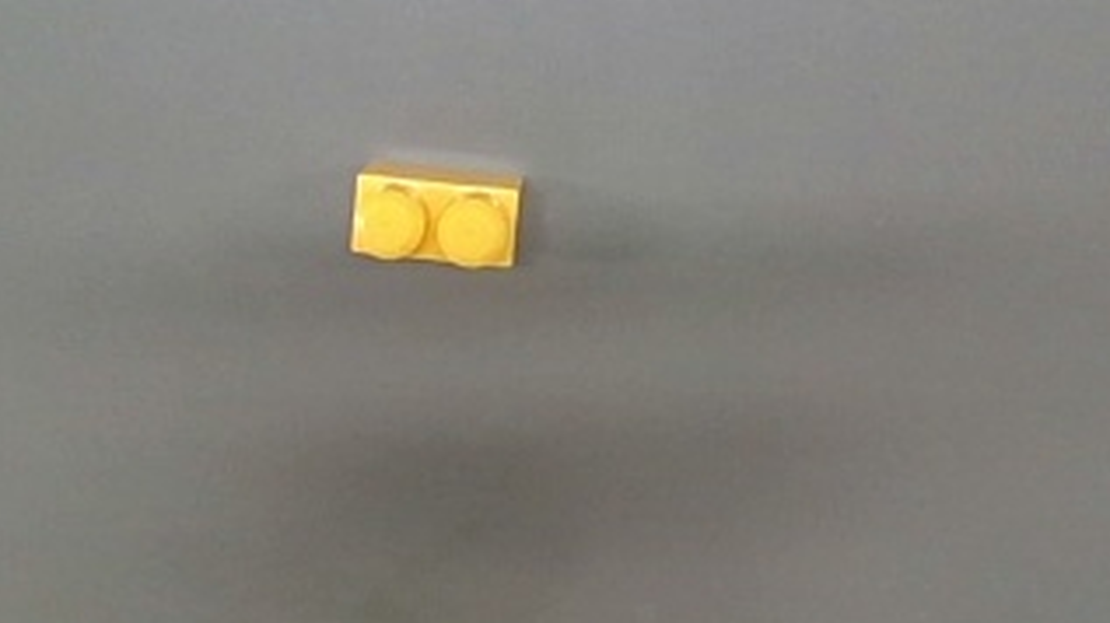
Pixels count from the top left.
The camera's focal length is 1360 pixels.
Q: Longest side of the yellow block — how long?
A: About 62 millimeters.
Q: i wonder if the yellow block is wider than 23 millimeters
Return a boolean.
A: True
